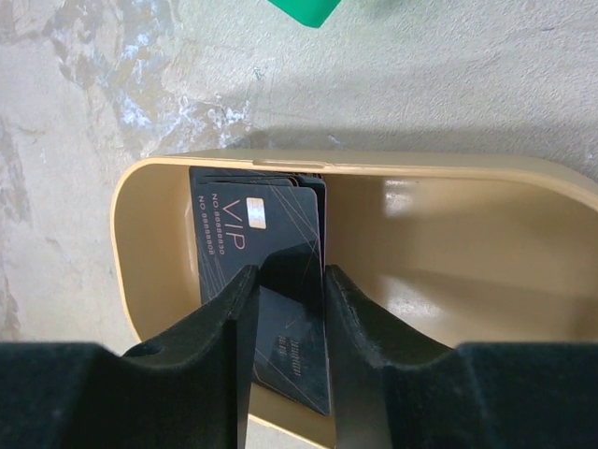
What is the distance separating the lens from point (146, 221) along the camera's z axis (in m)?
0.18

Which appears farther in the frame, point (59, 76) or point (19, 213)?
point (19, 213)

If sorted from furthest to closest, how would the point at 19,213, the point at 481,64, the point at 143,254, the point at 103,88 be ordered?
the point at 19,213 → the point at 103,88 → the point at 143,254 → the point at 481,64

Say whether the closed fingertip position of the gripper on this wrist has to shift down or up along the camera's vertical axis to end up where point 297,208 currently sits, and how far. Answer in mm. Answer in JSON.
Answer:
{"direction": "up", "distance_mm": 23}

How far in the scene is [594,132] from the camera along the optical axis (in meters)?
0.12

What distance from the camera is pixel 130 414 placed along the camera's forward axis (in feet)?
0.14

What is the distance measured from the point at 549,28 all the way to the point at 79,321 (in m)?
0.33

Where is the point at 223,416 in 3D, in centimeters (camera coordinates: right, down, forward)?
(-1.4, 3.6, 7.4)

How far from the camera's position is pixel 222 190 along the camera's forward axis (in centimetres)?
15.4

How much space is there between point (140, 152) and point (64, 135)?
74 millimetres

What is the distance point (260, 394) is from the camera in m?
0.16

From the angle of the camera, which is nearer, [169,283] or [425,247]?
[425,247]

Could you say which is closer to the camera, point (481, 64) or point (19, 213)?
point (481, 64)

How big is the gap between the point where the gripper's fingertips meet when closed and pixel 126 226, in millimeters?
79

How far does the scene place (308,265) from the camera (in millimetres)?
139

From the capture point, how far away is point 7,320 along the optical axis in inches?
15.16

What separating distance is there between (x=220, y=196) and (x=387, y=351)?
101mm

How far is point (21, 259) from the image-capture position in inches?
13.13

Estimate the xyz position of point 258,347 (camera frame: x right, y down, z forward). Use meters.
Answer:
(-0.017, 0.050, 0.163)

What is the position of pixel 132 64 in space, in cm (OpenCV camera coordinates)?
(-8.5, -8.1, 20.5)

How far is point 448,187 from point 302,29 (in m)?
0.08

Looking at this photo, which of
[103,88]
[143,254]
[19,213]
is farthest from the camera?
[19,213]

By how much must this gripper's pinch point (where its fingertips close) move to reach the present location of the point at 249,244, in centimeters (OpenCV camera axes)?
(-1.5, -1.0, 0.3)

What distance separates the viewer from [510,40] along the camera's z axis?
120 millimetres

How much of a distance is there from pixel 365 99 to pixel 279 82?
0.04 m

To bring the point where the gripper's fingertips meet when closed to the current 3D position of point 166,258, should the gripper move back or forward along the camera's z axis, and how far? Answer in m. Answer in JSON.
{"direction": "forward", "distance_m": 0.047}

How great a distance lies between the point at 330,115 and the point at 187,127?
0.254 ft
